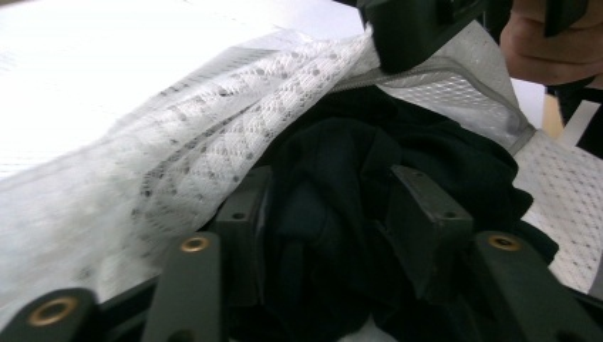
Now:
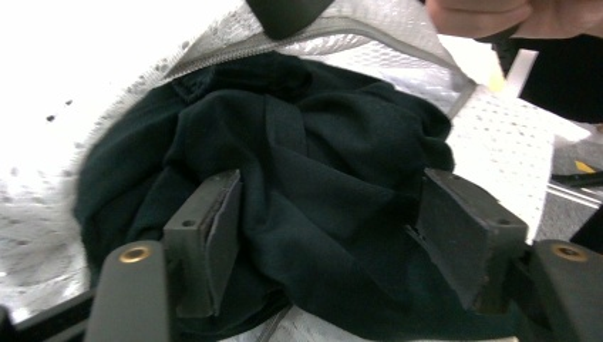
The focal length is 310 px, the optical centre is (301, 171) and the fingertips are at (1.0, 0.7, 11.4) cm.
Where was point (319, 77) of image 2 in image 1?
[397, 111]
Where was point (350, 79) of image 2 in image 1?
[421, 114]
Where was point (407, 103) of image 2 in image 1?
[478, 142]
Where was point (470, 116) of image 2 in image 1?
[527, 159]
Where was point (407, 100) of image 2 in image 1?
[477, 139]
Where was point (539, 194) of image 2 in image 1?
[597, 245]
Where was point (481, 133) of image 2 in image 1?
[538, 177]
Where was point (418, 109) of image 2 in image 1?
[489, 148]
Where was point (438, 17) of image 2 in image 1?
[514, 63]
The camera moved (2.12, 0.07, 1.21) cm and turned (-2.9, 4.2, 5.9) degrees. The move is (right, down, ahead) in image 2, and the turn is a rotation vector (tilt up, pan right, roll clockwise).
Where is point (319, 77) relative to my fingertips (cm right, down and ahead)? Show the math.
Match in image 1: (397, 111)
Lens distortion: small
With the camera's turn undone = (397, 111) rotated by (2.9, -4.2, -5.9) degrees = (366, 88)
Parallax in x = 366 - 319 = 47 px
Pixels from centre = 366 - 301 = 65 px
Depth = (focal length × move right - pixels from centre × move ahead) / parallax = (310 × 2.12 - 65 × 1.21) / 47 = (657.2 - 78.65) / 47 = 578.55 / 47 = 12.3 cm
Right of the camera = (x - centre x) × depth / focal length = (319 - 301) × 12.3 / 310 = 0.7 cm
Down from the camera = (y - centre y) × depth / focal length = (77 - 171) × 12.3 / 310 = -3.7 cm
Offset = (right, down, depth) - fingertips = (0.7, -3.7, 12.3) - (1.0, 0.7, 11.4) = (-0.3, -4.4, 0.9) cm
Between the fingers? no
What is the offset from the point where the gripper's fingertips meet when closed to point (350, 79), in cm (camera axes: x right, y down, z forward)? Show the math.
Match in image 1: (421, 114)
Lens distortion: small
With the camera's turn undone = (421, 114) rotated by (2.9, -4.2, -5.9) degrees = (390, 88)
Parallax in x = 390 - 350 = 40 px
Pixels from centre = 390 - 301 = 89 px
Depth = (focal length × move right - pixels from centre × move ahead) / parallax = (310 × 2.12 - 89 × 1.21) / 40 = (657.2 - 107.69) / 40 = 549.51 / 40 = 13.7 cm
Right of the camera = (x - centre x) × depth / focal length = (350 - 301) × 13.7 / 310 = 2.2 cm
Down from the camera = (y - centre y) × depth / focal length = (79 - 171) × 13.7 / 310 = -4.1 cm
Offset = (right, down, depth) - fingertips = (2.2, -4.1, 13.7) - (1.0, 0.7, 11.4) = (1.2, -4.8, 2.3) cm
Between the fingers? no
